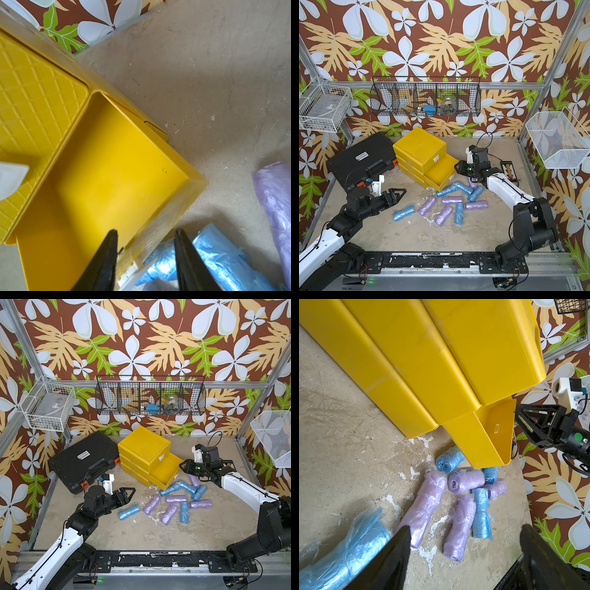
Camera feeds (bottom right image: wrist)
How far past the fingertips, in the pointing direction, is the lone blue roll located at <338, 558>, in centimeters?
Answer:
about 2.8 centimeters
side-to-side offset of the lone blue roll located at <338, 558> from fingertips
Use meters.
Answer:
0.122 meters to the left
